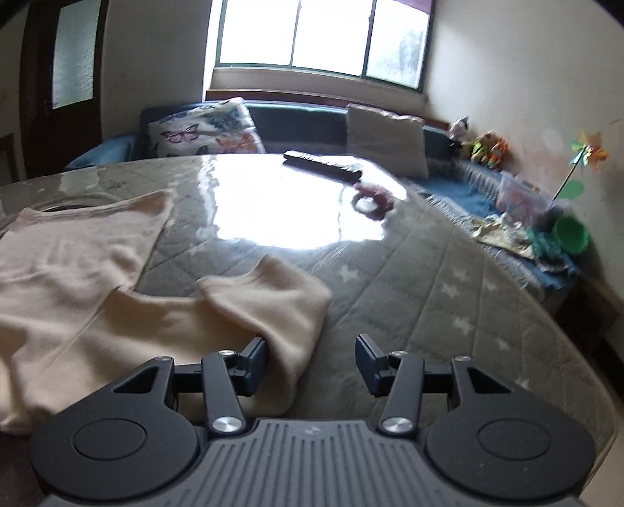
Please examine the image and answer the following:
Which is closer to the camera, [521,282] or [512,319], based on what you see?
[512,319]

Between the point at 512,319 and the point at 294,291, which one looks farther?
the point at 512,319

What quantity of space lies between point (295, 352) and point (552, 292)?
1256 millimetres

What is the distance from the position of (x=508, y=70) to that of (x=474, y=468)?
2.480 metres

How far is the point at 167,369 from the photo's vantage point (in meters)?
0.077

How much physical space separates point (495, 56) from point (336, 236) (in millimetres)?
2447

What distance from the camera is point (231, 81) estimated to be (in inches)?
78.44

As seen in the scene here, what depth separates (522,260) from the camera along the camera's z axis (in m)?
1.008

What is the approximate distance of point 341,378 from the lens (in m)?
0.167

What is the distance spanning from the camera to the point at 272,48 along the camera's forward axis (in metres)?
2.022

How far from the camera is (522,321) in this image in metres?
0.226

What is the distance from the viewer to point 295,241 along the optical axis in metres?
0.294

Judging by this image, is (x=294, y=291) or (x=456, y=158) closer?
(x=294, y=291)

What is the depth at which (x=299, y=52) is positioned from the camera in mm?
2090

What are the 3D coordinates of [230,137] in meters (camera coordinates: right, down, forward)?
(-0.441, -0.725, 1.424)

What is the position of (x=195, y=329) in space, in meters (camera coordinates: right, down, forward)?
(-0.068, 0.035, 0.158)

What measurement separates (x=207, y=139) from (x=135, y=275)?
1410 millimetres

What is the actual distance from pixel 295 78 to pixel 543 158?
6.682ft

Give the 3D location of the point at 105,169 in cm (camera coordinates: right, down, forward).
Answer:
(-43.2, -21.2, 46.9)

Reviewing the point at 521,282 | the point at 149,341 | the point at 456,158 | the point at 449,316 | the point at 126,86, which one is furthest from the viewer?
the point at 456,158

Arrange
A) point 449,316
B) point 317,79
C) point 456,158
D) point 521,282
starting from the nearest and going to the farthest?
point 449,316
point 521,282
point 456,158
point 317,79

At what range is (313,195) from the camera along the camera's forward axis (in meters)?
0.410

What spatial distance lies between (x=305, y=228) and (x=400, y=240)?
0.366 ft
